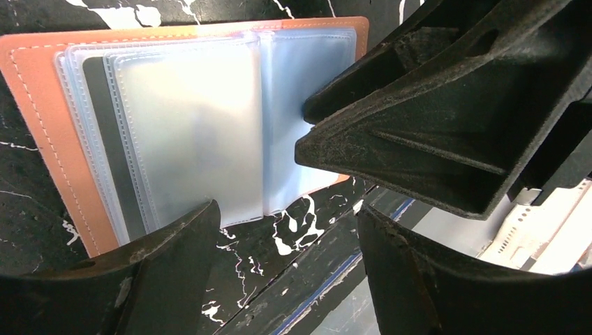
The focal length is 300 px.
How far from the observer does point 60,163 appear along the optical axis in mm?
106

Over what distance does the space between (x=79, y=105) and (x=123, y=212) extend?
0.047 metres

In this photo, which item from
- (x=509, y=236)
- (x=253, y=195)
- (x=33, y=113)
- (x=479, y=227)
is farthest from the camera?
(x=509, y=236)

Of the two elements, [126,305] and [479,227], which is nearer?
[126,305]

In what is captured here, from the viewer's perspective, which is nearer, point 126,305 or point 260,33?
point 126,305

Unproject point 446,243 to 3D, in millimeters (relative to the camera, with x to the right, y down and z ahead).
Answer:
(251, 117, 483)

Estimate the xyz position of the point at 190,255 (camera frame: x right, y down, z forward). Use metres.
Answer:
(-0.035, 0.030, 0.107)

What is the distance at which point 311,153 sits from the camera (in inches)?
5.10

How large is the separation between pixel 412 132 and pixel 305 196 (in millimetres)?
105

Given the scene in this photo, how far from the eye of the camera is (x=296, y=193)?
0.614ft

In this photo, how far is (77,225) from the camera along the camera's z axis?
4.73 inches

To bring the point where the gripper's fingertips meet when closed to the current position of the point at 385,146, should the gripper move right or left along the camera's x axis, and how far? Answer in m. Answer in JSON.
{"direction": "right", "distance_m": 0.040}

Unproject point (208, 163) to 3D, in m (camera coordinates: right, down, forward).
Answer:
(-0.038, -0.003, 0.139)

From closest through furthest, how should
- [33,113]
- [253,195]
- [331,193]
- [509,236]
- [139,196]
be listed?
[33,113]
[139,196]
[253,195]
[331,193]
[509,236]

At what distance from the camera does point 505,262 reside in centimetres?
70.3

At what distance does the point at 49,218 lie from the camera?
116 mm

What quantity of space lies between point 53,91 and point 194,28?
2.09 inches

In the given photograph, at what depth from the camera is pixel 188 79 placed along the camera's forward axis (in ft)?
0.388

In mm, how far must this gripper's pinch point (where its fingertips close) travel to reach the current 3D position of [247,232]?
51

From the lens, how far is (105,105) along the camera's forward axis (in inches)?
4.16

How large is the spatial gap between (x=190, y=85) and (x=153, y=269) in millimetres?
73

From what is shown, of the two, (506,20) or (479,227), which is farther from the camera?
(479,227)

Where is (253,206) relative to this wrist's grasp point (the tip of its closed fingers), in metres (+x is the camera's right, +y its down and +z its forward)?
(-0.018, 0.003, 0.019)

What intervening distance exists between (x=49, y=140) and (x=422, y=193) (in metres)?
0.138

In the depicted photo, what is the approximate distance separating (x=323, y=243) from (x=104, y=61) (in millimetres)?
202

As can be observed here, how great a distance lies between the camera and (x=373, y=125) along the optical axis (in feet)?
0.377

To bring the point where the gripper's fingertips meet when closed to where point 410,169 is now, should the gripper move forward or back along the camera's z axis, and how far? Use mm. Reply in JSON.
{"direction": "back", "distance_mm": 25}
